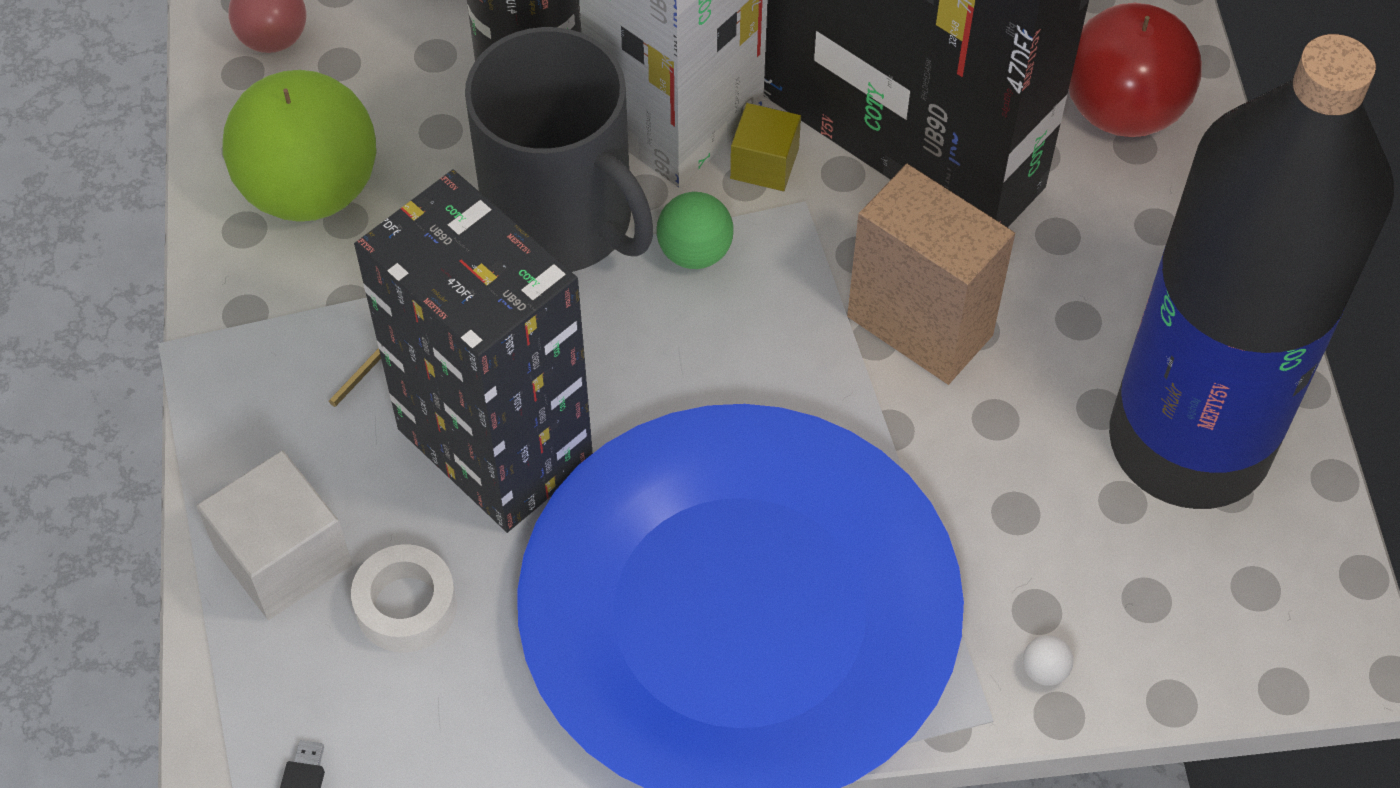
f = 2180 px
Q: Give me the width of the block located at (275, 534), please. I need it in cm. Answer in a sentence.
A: Measured across, the block located at (275, 534) comes to 5.8 cm.
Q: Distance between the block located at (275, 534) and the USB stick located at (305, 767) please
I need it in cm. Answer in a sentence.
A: Measured point to point, the block located at (275, 534) and the USB stick located at (305, 767) are 11.5 cm apart.
